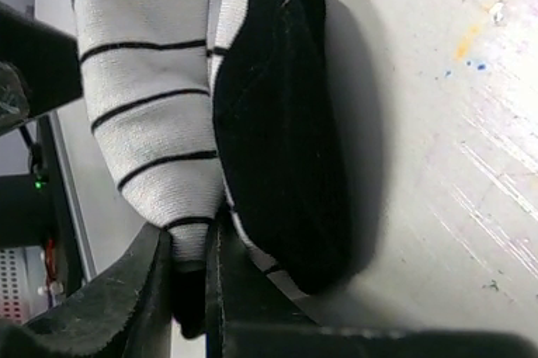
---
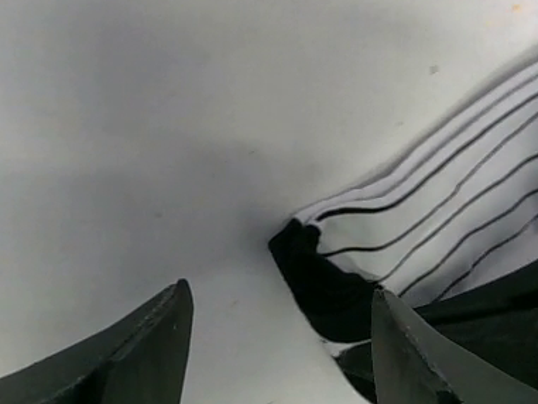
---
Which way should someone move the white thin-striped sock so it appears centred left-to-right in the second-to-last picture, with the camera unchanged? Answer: right
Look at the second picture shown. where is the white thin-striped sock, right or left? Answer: right
